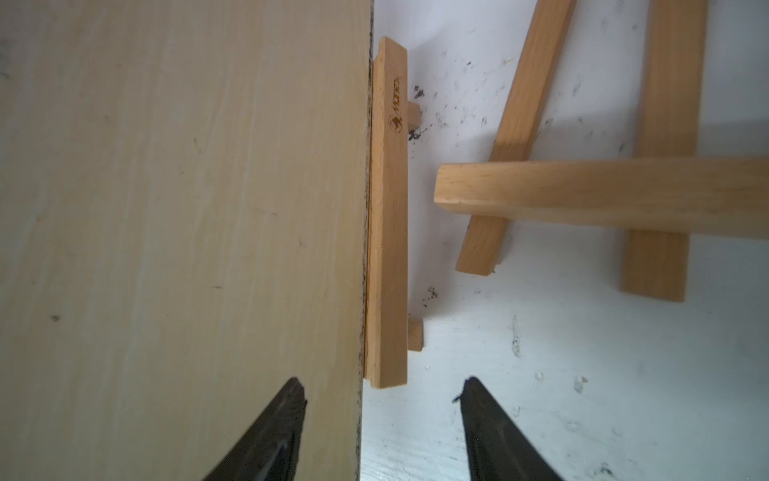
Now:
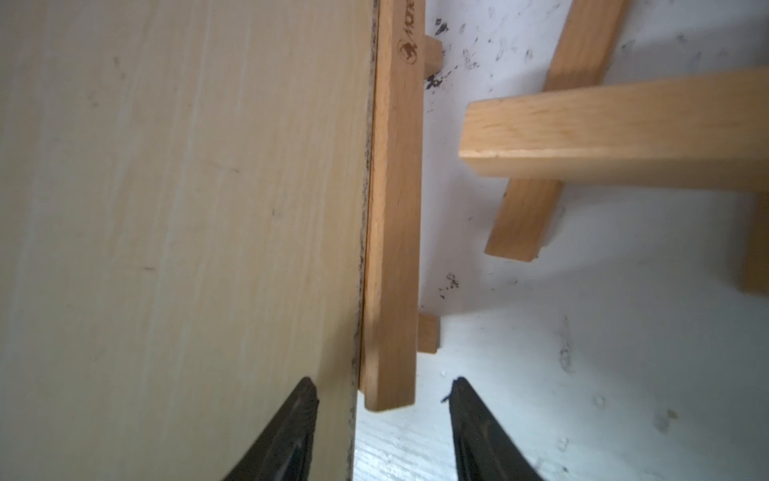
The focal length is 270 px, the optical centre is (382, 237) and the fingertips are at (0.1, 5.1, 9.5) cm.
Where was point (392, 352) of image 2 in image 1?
[389, 346]
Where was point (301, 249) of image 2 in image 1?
[322, 271]
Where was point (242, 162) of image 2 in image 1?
[278, 207]
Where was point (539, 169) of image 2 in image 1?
[488, 211]
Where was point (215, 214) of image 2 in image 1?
[263, 247]
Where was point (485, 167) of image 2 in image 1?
[452, 208]
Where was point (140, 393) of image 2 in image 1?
[215, 378]
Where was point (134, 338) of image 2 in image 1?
[212, 339]
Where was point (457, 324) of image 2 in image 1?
[437, 326]
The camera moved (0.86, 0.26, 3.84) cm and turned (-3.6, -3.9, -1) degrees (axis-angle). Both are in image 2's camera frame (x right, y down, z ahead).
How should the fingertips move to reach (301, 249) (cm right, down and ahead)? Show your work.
Same point in image 1: (322, 271)
Lens distortion: small
Without the rotation = (322, 271) rotated by (3.6, 3.9, 1) degrees = (341, 253)
Shift in x = 341 − 301 = 40 px
Pixels from centre = 341 − 382 = -41 px
Depth = (focal length × move right − pixels from centre × move ahead) / shift = (270 × 0.86 − (-41) × 3.84) / 40 = (232.2 − (-157.44)) / 40 = 389.64 / 40 = 9.7 cm
Right of the camera = (x − centre x) × depth / focal length = (301 − 382) × 9.7 / 270 = -2.9 cm
Down from the camera = (y − centre y) × depth / focal length = (249 − 237) × 9.7 / 270 = 0.4 cm
Offset = (right, down, depth) − fingertips = (-2.9, 0.4, 9.7) − (0.1, 5.1, 9.5) = (-3.0, -4.7, 0.2) cm
Between the fingers? no
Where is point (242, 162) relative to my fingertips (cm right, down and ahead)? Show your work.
Same point in image 1: (278, 207)
Lens distortion: small
Without the rotation = (278, 207) rotated by (3.6, 3.9, 1) degrees = (298, 189)
Shift in x = 298 − 242 = 56 px
Pixels from centre = 298 − 382 = -84 px
Depth = (focal length × move right − pixels from centre × move ahead) / shift = (270 × 0.86 − (-84) × 3.84) / 56 = (232.2 − (-322.56)) / 56 = 554.76 / 56 = 9.9 cm
Right of the camera ≈ -5.1 cm
Down from the camera ≈ -2.6 cm
Offset = (right, down, depth) − fingertips = (-5.1, -2.6, 9.9) − (0.1, 5.1, 9.5) = (-5.2, -7.7, 0.4) cm
Between the fingers? no
